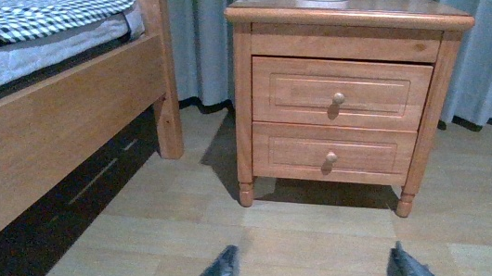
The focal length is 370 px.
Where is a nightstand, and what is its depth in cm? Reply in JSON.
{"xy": [341, 81], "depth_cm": 77.9}
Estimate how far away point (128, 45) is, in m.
0.81
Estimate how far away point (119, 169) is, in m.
1.10
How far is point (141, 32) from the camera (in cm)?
88.1
